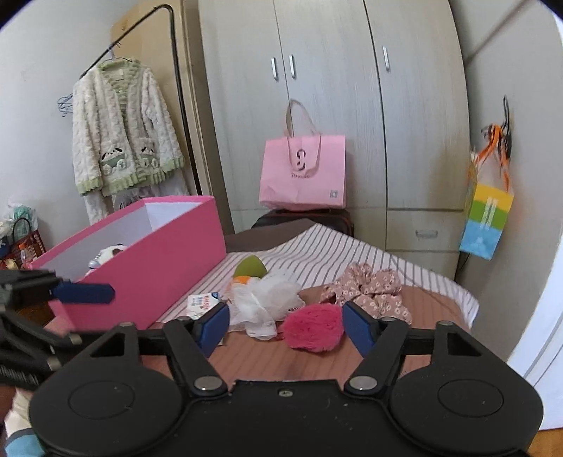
How far away does point 398,204 sit from the point where this was shot?
(A) 96.0 centimetres
(B) 31.0 centimetres
(C) 54.5 centimetres
A
depth of point 355,136
(A) 89.1 centimetres
(B) 168.2 centimetres
(C) 317.2 centimetres
A
For this image, determine the depth of point 122,127.
(A) 167.4 centimetres
(B) 50.0 centimetres
(C) 306.4 centimetres
(D) 91.5 centimetres
D
How far is point 106,179 from me, looking through this camera?
(A) 46.0 centimetres
(B) 91.8 centimetres
(C) 23.0 centimetres
B
Tell me the distance from the camera to point 122,135.
(A) 92.2 centimetres
(B) 54.9 centimetres
(C) 32.7 centimetres
(D) 19.4 centimetres
A
Distance from point 122,127 to point 355,136?
(A) 34.4 centimetres
(B) 58.5 centimetres
(C) 99.5 centimetres
C
Give me the range from the camera to point 364,208.
(A) 1040.0 centimetres
(B) 219.9 centimetres
(C) 101.1 centimetres
(D) 478.2 centimetres
C
